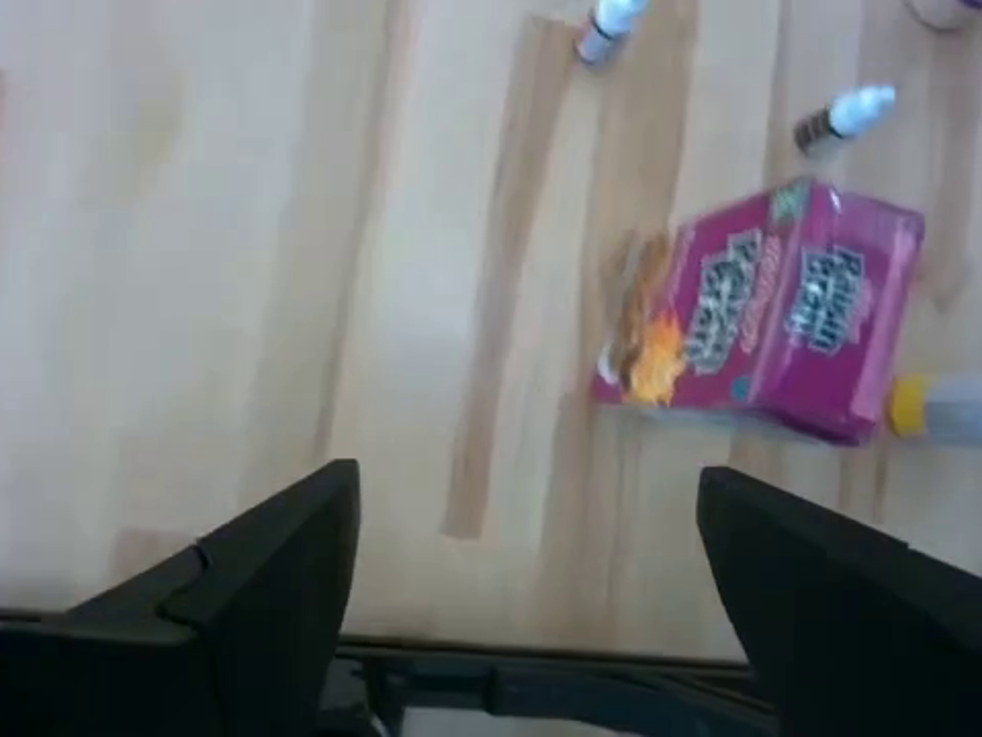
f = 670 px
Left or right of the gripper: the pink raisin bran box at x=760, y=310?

right

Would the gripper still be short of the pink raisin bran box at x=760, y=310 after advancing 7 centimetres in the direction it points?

Yes.

